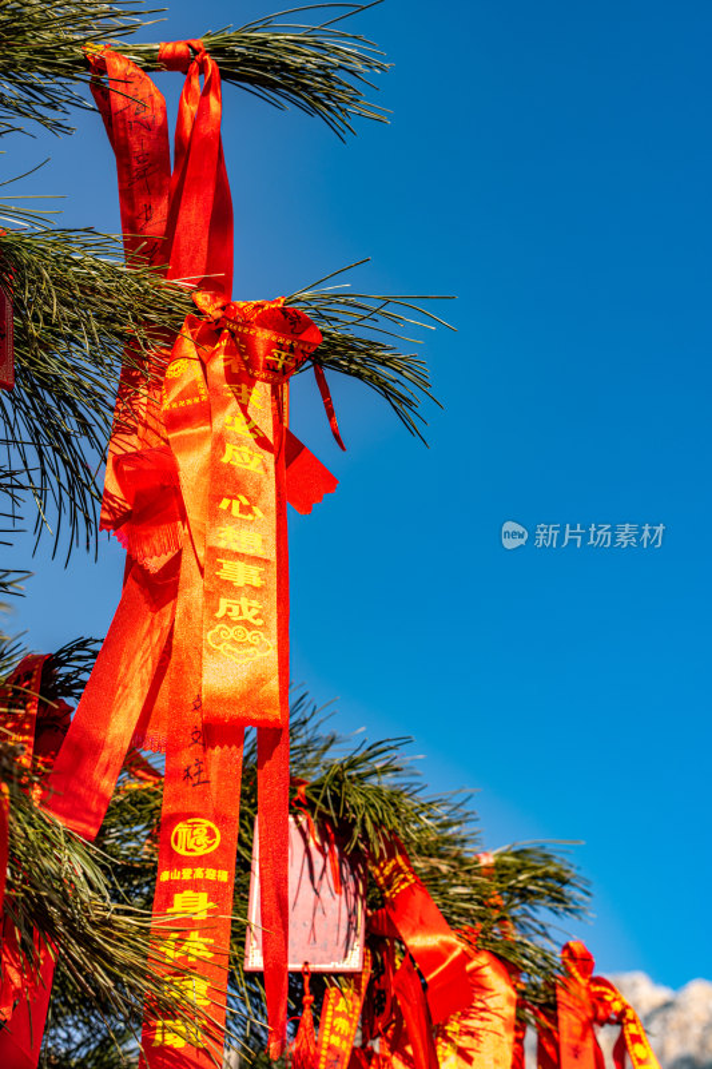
- Does the hanging red ribbon at (x=424, y=932) sit beyond the 310 cm mark from the camera? Return a boolean.
= false
- Compute the depth of the spot at (x=138, y=636) in camera coordinates. Report lengths in cm.
= 147
- Is the spot at (x=509, y=874) or is the tied ribbon knot at (x=263, y=334) the farther one from the camera?
= spot at (x=509, y=874)
- What's the range from the camera to the spot at (x=330, y=899) (cm)?
= 179
- Find the depth of the spot at (x=143, y=222). Report lengths in cm.
= 162
